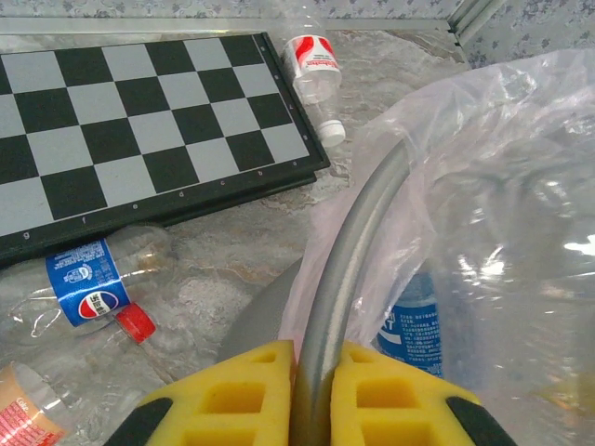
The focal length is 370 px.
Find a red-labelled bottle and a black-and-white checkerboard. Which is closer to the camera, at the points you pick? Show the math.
Red-labelled bottle: pixel (313, 65), depth ≈ 40.4 cm
Black-and-white checkerboard: pixel (139, 121), depth ≈ 33.4 cm
Depths: 33.4 < 40.4
Answer: black-and-white checkerboard
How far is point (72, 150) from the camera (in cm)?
30.5
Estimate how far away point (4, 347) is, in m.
0.27
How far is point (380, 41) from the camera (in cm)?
55.3
